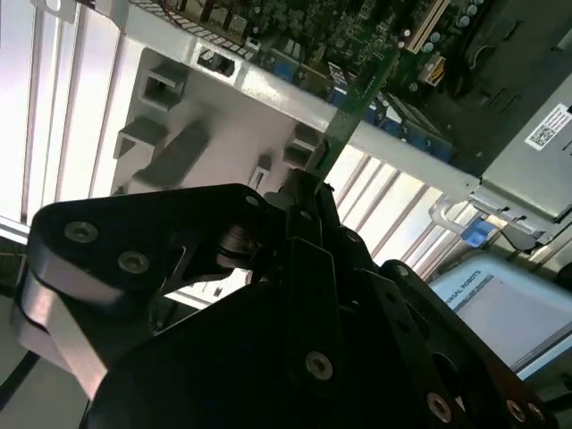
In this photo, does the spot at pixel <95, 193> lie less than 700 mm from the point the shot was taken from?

Yes

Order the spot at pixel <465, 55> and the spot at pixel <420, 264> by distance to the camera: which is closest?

The closer one is the spot at pixel <465, 55>.

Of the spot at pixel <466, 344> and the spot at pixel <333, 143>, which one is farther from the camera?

The spot at pixel <333, 143> is further away.

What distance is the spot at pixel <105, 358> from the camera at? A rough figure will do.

About 64 mm.

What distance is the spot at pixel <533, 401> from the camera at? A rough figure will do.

I'd estimate 87 mm.

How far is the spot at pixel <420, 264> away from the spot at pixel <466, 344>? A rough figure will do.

Around 391 mm, point to point.

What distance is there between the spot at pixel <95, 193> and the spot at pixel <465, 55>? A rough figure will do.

Looks like 431 mm.

